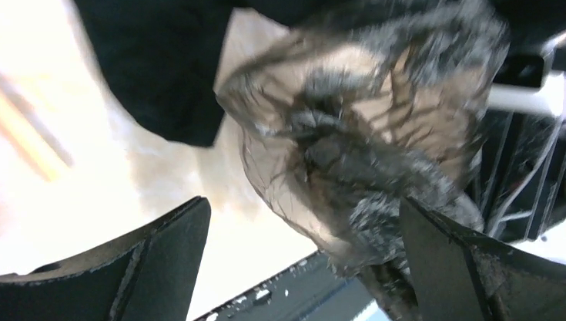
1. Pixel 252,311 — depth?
0.349 m
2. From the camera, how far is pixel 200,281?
0.315 m
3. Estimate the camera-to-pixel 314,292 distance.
0.411 m
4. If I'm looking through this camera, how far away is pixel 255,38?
0.362 m
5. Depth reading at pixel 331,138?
0.187 m
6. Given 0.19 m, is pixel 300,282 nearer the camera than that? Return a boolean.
False
